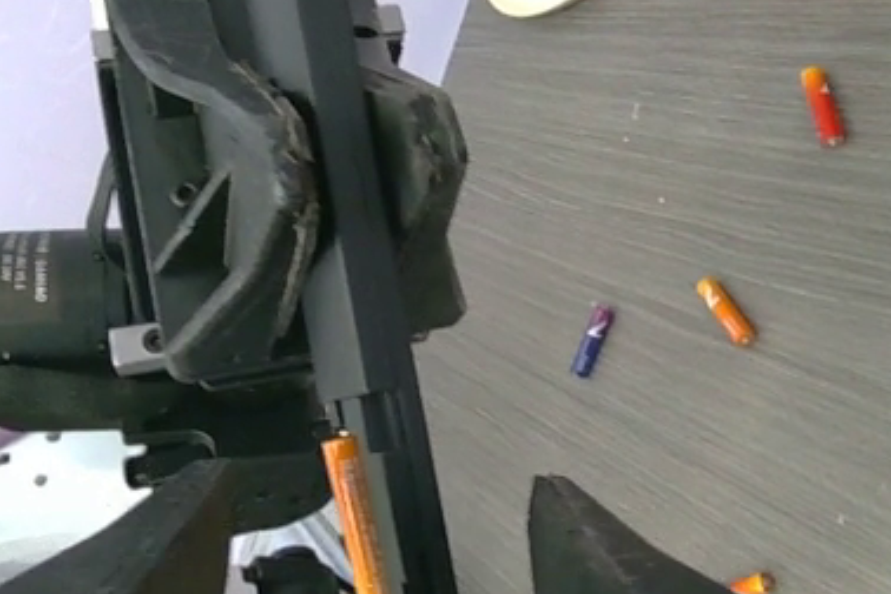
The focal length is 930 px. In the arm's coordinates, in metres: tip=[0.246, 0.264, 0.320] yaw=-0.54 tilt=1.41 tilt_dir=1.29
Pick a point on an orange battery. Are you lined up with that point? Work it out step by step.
Orange battery: at (340, 451)
Spot straight below the gripper: (377, 480)
Error right in the picture ≈ -0.007 m
Error up in the picture ≈ 0.005 m
Picture right, in the arm's axes = (cos(yaw), sin(yaw)) = (cos(-0.54), sin(-0.54)) = (0.858, -0.514)
Picture up, in the arm's axes = (-sin(yaw), cos(yaw)) = (0.514, 0.858)
Move = error right × picture right + error up × picture up = -0.007 × (0.858, -0.514) + 0.005 × (0.514, 0.858) = (-0.003, 0.008) m
New position = tip + move = (0.246, 0.264) + (-0.003, 0.008) = (0.243, 0.272) m
Length of the move = √((-0.003)² + 0.008²) = 0.009 m
Lined up (within 0.02 m)? 0.009 < 0.02, so yes
